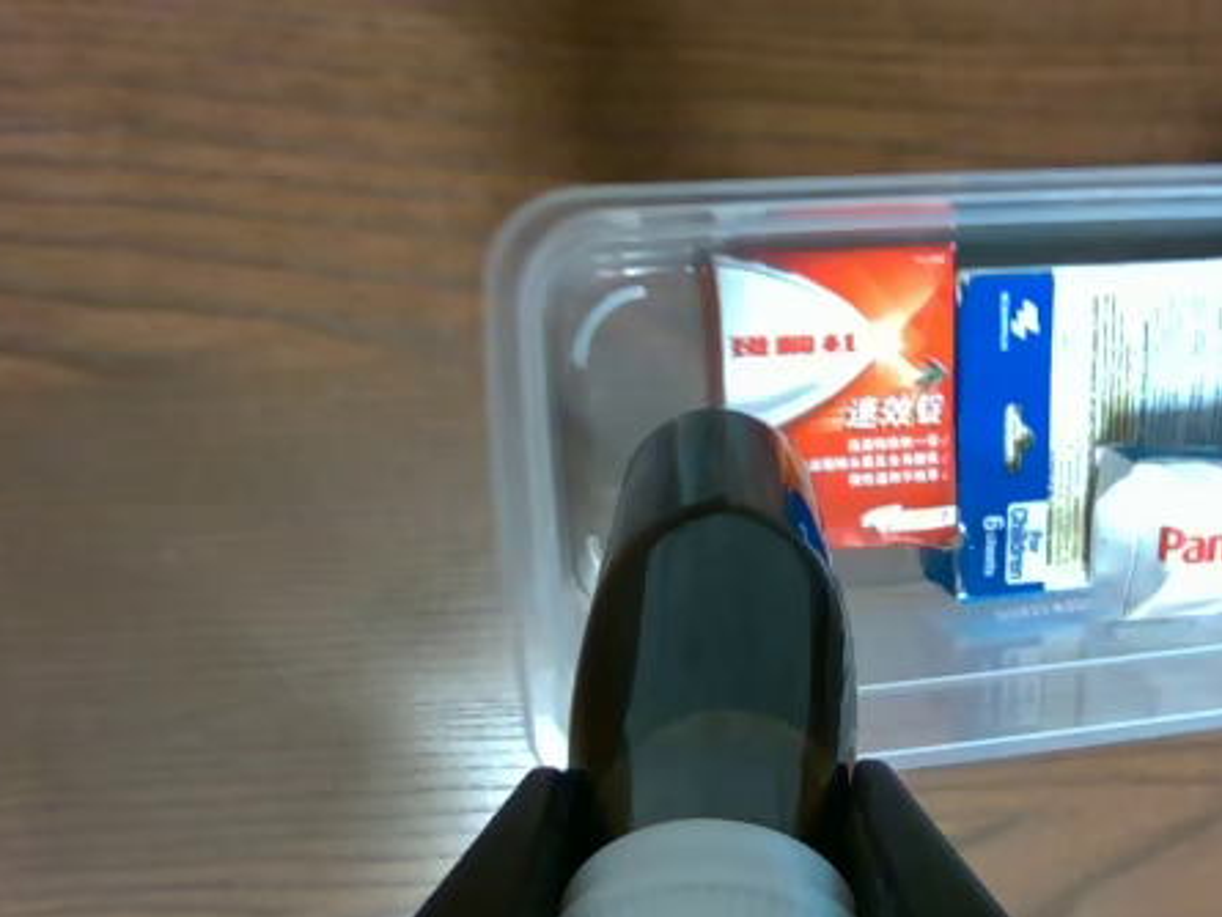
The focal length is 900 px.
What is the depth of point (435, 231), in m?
0.262
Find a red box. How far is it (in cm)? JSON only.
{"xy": [833, 317], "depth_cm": 24.2}
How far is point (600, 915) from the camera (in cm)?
7.1
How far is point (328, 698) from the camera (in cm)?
28.3
